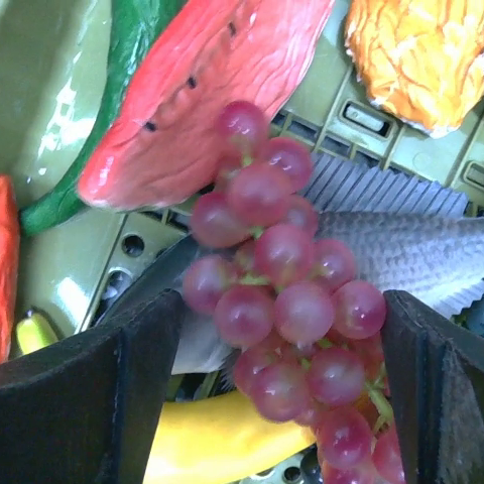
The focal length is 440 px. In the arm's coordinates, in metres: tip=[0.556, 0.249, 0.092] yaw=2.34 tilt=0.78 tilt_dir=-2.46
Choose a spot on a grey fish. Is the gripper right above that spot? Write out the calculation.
Grey fish: pixel (430, 252)
Going straight down, the gripper lands at: (279, 296)
Gap right in the picture ≈ 0.056 m
Gap up in the picture ≈ 0.014 m
Picture right, in the arm's axes = (cos(yaw), sin(yaw)) = (cos(2.34), sin(2.34)) = (-0.696, 0.718)
Picture up, in the arm's axes = (-sin(yaw), cos(yaw)) = (-0.718, -0.696)
Move = gap right × picture right + gap up × picture up = 0.056 × (-0.696, 0.718) + 0.014 × (-0.718, -0.696) = (-0.049, 0.030) m
Target = tip + move = (0.556, 0.249) + (-0.049, 0.030) = (0.507, 0.279) m
Length of the move = √((-0.049)² + 0.030²) = 0.057 m
Lined up (within 0.02 m)? 0.057 ≥ 0.02, so no
